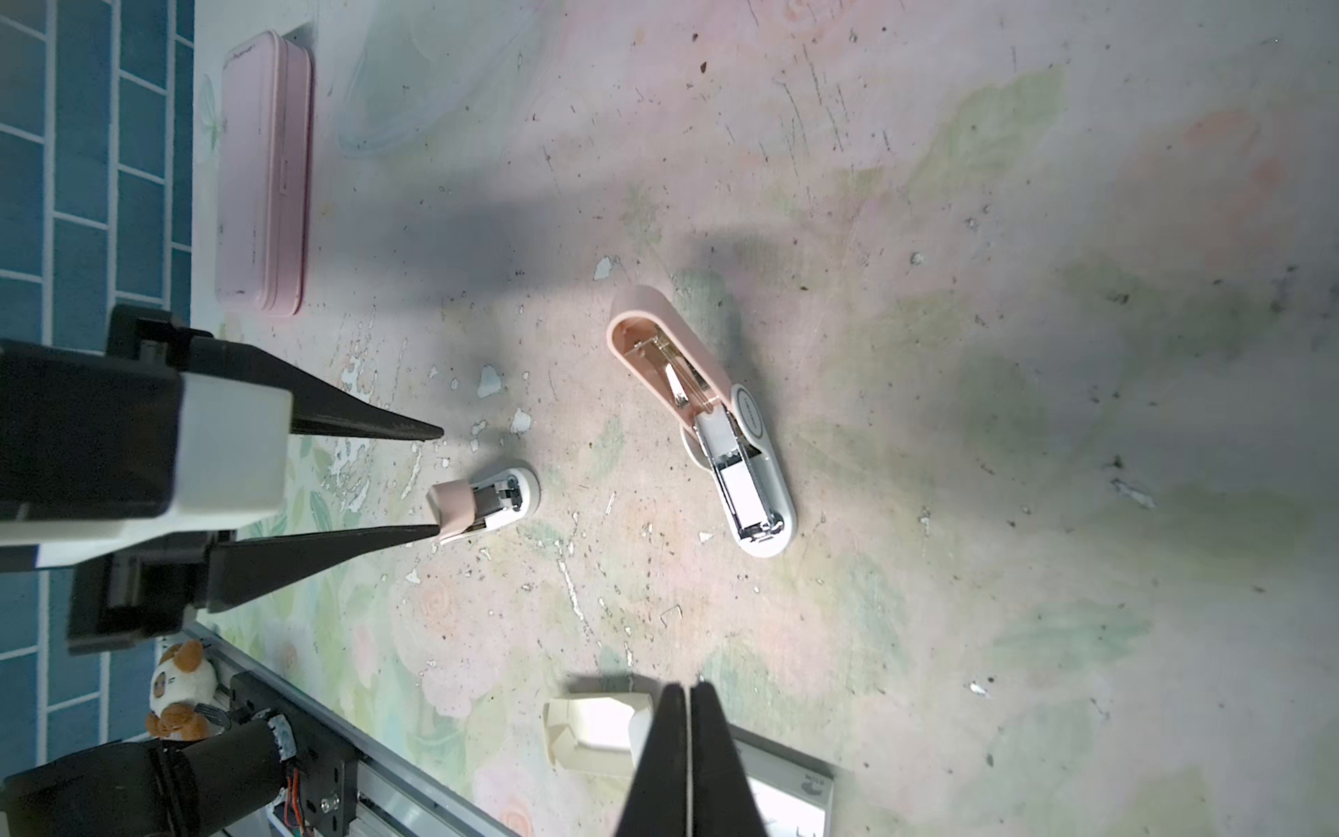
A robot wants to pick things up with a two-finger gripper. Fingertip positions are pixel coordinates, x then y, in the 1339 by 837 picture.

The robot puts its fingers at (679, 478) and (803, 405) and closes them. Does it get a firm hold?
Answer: Yes

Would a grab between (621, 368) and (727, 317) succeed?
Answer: Yes

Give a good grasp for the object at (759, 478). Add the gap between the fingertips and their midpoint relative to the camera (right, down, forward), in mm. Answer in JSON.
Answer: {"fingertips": [[675, 460], [778, 411]], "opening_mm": 50, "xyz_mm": [18, 0, 195]}

